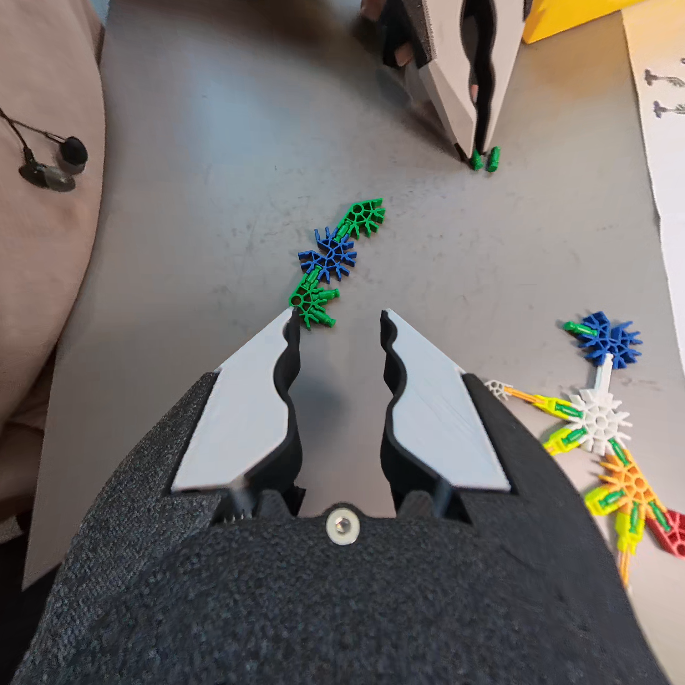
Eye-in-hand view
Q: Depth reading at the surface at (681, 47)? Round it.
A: 9 inches
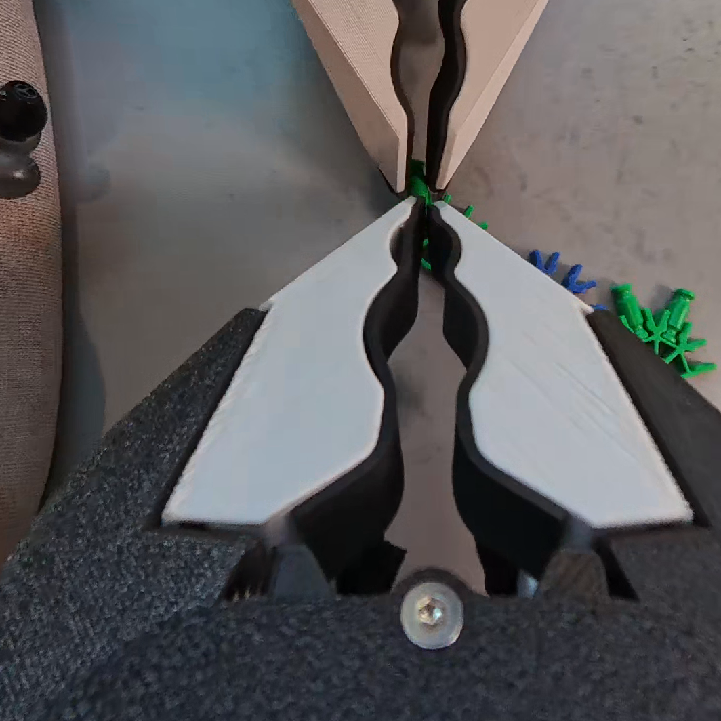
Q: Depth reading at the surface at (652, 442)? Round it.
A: 3 inches
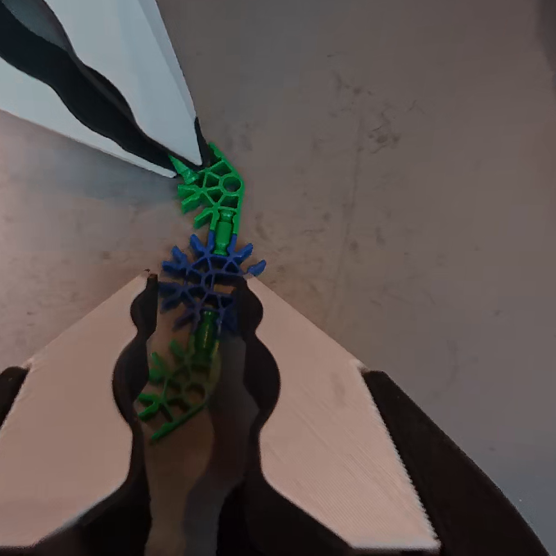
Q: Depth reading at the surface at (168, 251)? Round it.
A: 6 inches
